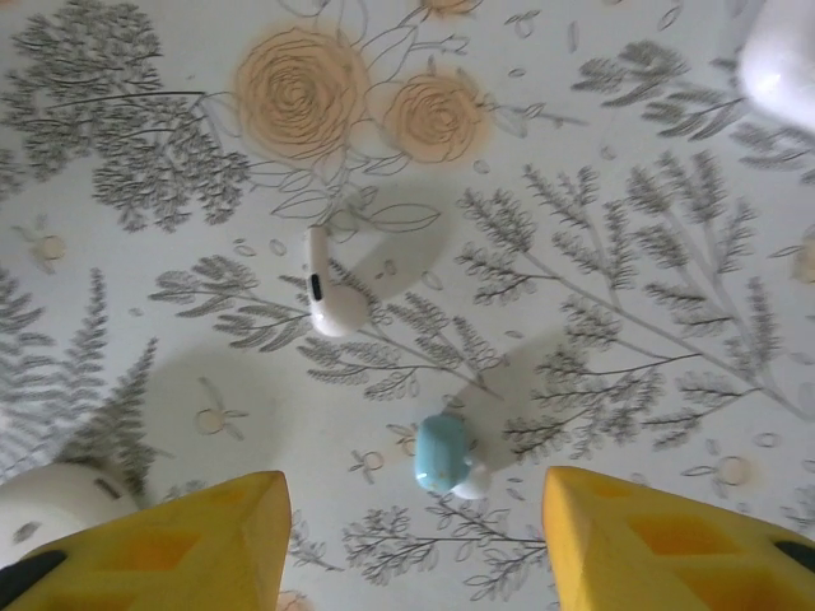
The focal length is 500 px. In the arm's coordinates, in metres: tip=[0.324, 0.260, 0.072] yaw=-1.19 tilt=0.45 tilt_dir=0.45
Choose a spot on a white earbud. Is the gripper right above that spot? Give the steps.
White earbud: at (338, 308)
Going straight down, the gripper lands at: (421, 430)
Gap right in the picture ≈ -0.022 m
Gap up in the picture ≈ 0.036 m
Picture right, in the arm's axes = (cos(yaw), sin(yaw)) = (cos(-1.19), sin(-1.19)) = (0.372, -0.928)
Picture up, in the arm's axes = (-sin(yaw), cos(yaw)) = (0.928, 0.372)
Move = gap right × picture right + gap up × picture up = -0.022 × (0.372, -0.928) + 0.036 × (0.928, 0.372) = (0.025, 0.034) m
Goal = tip + move = (0.324, 0.260) + (0.025, 0.034) = (0.349, 0.294) m
Distance to move = √(0.025² + 0.034²) = 0.042 m
Lined up (within 0.02 m)? 0.042 ≥ 0.02, so no
